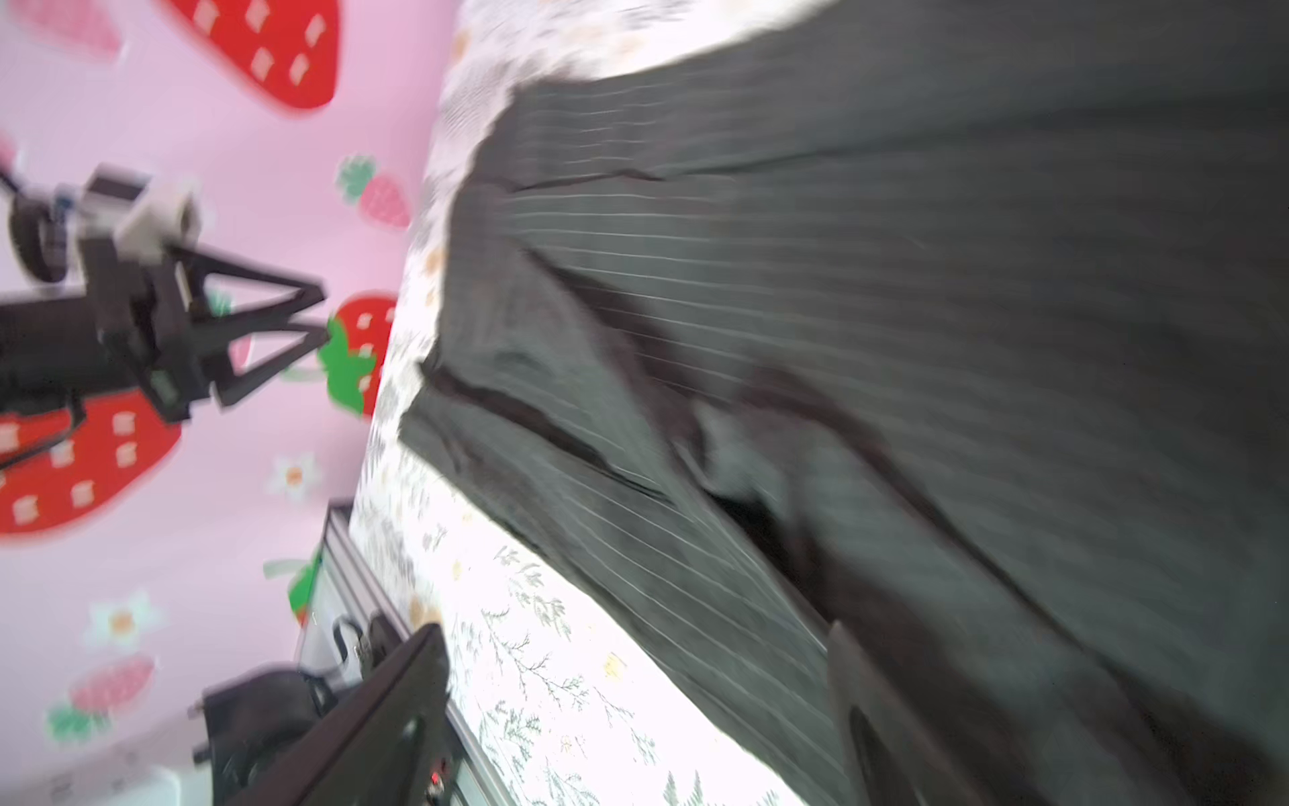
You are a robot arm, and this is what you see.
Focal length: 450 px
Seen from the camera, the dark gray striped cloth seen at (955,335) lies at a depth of 187 mm.
